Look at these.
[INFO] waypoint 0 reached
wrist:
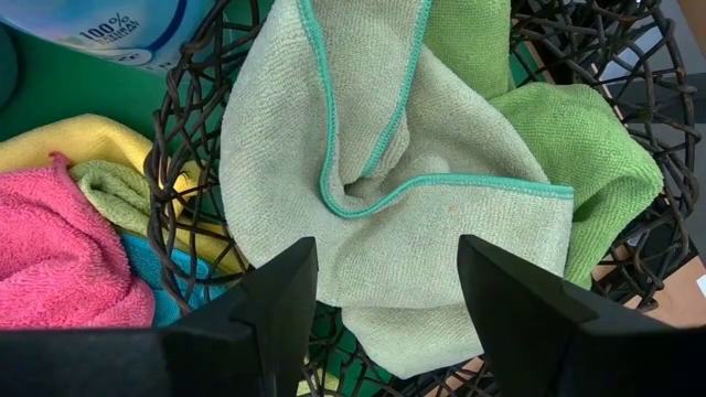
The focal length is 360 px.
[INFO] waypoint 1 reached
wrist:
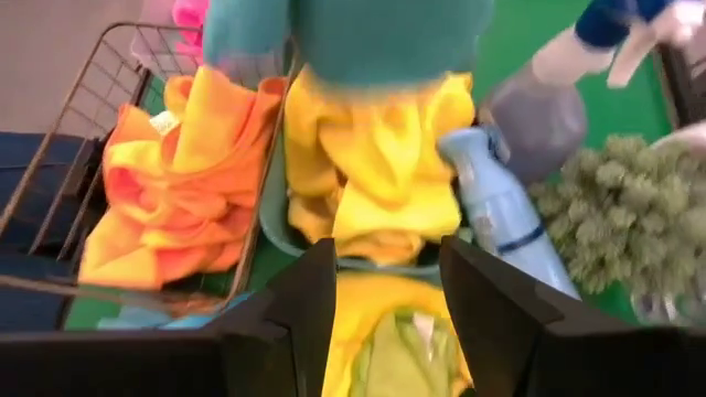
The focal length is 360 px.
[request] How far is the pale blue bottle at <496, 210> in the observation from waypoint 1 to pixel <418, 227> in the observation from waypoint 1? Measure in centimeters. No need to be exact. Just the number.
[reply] 8
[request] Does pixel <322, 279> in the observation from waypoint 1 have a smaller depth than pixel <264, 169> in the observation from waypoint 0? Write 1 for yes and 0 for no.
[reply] 1
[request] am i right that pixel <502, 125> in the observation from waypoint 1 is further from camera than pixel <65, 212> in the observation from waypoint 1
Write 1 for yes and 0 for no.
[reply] 0
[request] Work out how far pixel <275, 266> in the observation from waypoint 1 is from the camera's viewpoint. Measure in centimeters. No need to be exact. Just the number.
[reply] 41
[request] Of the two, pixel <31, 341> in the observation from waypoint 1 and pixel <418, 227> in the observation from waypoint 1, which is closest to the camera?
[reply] pixel <31, 341> in the observation from waypoint 1
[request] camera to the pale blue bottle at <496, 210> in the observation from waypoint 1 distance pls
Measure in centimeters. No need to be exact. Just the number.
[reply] 33
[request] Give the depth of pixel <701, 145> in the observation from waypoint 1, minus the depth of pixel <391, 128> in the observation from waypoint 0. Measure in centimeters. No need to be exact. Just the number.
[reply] 13
